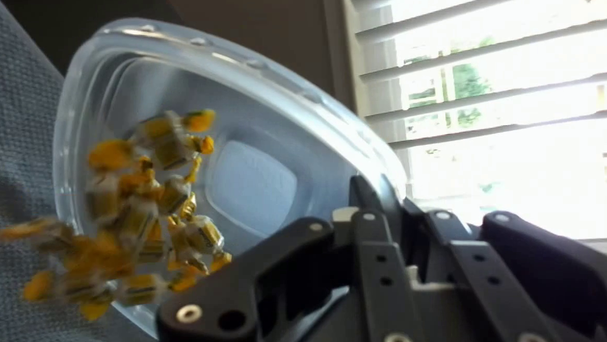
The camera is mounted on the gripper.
| the pale translucent bowl at 252,182 / pixel 259,337 distance (inches) | 5.2 |
| greater camera distance (the pale translucent bowl at 252,182, pixel 20,265) | pixel 20,265 |
| depth reading for pixel 578,258 (inches) | 4.1 |
| deeper of pixel 50,329 and pixel 259,337 | pixel 50,329 |
